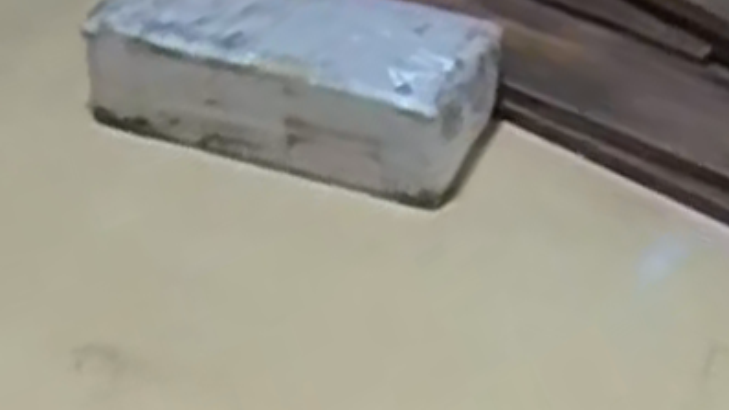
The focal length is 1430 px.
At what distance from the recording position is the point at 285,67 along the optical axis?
2.353 feet

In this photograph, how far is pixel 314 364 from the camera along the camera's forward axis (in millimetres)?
634

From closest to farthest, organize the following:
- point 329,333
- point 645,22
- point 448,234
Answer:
point 329,333 → point 448,234 → point 645,22

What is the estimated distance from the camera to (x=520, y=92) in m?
0.798

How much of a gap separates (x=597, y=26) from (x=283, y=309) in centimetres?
29.6

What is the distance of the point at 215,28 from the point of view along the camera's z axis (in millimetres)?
752

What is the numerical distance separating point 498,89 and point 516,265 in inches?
5.34

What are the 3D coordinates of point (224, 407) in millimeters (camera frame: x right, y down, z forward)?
(-59, 86, 622)

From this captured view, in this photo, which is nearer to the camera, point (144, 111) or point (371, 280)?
point (371, 280)

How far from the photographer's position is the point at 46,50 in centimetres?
86.0

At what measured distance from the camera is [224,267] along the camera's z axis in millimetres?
707

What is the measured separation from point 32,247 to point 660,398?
311mm

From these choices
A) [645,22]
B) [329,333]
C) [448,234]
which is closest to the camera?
[329,333]

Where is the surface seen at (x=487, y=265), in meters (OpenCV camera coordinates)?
(0.060, 0.030, 0.695)

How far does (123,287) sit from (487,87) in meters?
0.217

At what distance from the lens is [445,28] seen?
29.56 inches

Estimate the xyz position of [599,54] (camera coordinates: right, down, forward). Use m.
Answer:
(0.138, -0.088, 0.828)

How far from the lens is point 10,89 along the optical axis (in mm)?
833

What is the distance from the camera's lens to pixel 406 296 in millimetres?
667

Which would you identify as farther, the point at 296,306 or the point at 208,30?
the point at 208,30

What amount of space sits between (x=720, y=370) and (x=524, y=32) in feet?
0.876

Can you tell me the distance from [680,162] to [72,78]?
344mm

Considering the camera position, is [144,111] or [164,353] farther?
[144,111]
